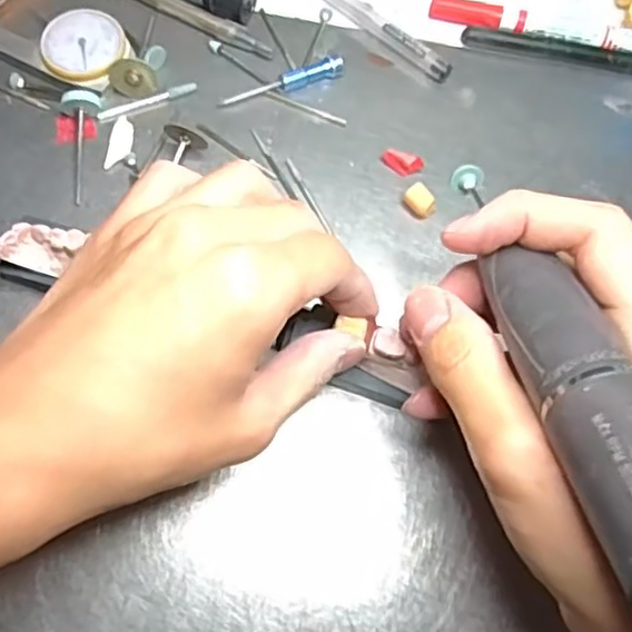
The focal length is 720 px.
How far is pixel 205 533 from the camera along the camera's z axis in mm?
256

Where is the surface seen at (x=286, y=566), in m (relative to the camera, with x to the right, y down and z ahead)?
(-0.011, 0.088, 0.258)

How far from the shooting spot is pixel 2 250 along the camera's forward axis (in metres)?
0.26

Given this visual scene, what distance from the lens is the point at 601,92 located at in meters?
0.34

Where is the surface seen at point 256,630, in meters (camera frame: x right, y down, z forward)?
(-0.021, 0.106, 0.249)

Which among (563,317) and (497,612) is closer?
(563,317)

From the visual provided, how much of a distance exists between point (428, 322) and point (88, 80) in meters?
0.19

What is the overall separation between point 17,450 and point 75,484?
0.02 meters

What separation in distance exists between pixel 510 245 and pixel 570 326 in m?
0.04

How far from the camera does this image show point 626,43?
349 mm

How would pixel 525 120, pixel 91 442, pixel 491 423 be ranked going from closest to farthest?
1. pixel 91 442
2. pixel 491 423
3. pixel 525 120

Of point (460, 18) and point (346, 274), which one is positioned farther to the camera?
point (460, 18)

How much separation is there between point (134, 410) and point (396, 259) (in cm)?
15.5

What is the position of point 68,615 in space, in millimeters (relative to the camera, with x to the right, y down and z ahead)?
(-84, 101, 242)

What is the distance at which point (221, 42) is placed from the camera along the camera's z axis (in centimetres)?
32.9

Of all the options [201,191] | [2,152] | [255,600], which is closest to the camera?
[201,191]

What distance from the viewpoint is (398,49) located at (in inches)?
13.26

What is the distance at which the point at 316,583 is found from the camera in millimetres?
258

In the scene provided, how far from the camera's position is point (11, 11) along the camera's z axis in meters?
0.33

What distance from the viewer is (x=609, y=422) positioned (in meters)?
0.17

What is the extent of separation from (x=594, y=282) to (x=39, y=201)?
0.21 meters

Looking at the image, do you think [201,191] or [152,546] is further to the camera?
[152,546]
